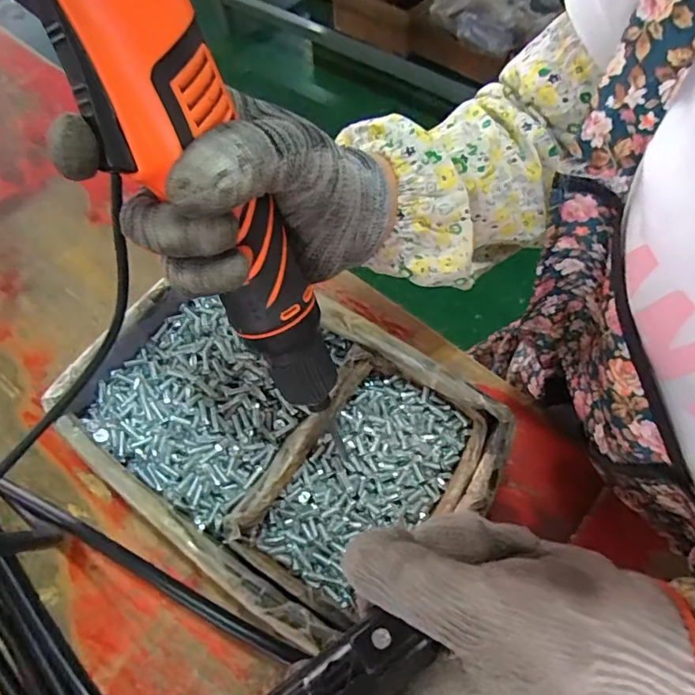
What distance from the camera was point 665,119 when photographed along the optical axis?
18.4 cm

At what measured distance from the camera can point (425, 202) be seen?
10.11 inches

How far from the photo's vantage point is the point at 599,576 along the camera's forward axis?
0.725ft

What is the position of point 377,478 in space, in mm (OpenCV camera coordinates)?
(19, 82, 313)

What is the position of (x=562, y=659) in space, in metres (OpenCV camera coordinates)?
(0.082, 0.119, 0.191)

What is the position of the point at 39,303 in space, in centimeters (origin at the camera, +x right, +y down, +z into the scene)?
(-26.1, -3.7, 41.8)

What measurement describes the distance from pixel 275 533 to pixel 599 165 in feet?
0.837

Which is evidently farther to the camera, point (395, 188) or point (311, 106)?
point (311, 106)

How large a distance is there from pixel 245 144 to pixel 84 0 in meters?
0.057

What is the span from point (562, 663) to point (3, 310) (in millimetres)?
461

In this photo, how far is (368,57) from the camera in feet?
5.976

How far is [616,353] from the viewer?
0.216 metres

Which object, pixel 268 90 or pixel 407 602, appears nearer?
pixel 407 602

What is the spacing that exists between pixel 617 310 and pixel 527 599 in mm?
122

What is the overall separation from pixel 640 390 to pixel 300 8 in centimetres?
228.0

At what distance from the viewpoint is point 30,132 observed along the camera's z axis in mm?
518

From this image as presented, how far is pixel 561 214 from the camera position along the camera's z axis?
0.235m

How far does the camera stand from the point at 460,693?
0.662 ft

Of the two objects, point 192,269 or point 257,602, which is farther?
point 257,602

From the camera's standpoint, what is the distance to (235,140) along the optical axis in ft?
0.537

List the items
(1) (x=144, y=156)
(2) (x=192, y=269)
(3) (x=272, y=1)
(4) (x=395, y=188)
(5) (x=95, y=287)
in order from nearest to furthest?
1. (1) (x=144, y=156)
2. (2) (x=192, y=269)
3. (4) (x=395, y=188)
4. (5) (x=95, y=287)
5. (3) (x=272, y=1)

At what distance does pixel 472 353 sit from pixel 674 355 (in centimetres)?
32.2

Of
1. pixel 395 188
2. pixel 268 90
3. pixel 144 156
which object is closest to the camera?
pixel 144 156
